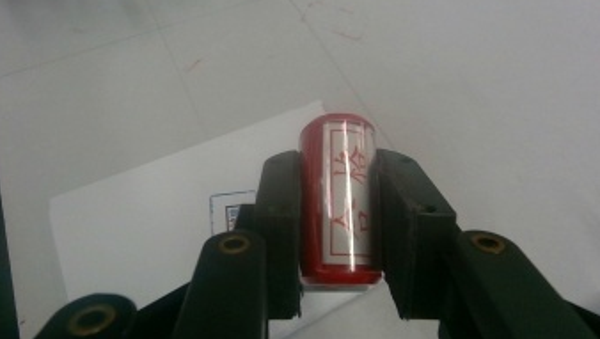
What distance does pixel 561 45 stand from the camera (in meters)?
0.258

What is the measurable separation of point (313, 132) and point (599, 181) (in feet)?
0.644

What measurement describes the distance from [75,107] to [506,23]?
286mm

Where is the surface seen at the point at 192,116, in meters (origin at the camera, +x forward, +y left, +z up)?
(0.223, 0.062, 0.031)

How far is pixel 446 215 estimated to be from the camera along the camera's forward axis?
0.073 metres

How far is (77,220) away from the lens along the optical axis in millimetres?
191

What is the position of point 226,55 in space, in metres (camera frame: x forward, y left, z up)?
(0.244, 0.047, 0.072)

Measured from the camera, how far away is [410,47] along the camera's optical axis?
0.828 ft

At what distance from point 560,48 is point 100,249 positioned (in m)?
0.305

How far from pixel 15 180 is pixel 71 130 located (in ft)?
0.122

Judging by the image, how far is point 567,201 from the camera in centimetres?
20.5

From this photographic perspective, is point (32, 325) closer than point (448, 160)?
Yes

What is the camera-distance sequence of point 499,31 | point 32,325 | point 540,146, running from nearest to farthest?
point 32,325
point 540,146
point 499,31

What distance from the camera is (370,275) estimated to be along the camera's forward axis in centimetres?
8.7

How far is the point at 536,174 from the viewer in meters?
0.211

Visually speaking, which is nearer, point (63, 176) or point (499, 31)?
point (63, 176)

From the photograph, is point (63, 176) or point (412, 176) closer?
point (412, 176)

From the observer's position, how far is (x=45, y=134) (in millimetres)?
213

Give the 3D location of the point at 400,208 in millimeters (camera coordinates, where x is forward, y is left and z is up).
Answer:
(79, -20, -8)

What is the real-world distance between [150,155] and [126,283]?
68 millimetres

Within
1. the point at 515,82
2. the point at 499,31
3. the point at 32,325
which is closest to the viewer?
the point at 32,325

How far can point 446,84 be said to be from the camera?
239 mm

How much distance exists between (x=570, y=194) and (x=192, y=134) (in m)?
0.210
